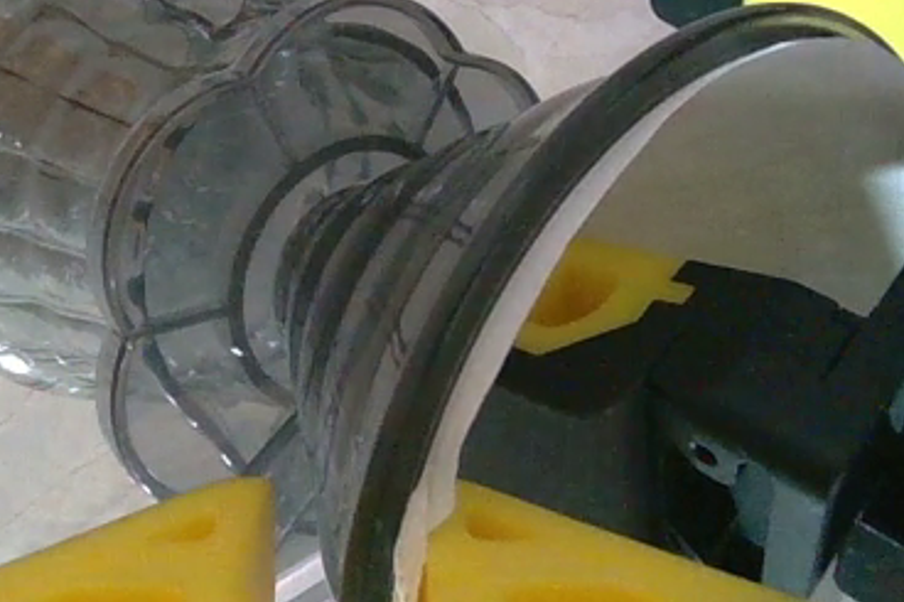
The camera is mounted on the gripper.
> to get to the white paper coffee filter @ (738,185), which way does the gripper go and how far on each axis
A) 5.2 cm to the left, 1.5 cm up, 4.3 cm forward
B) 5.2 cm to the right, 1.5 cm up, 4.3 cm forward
B
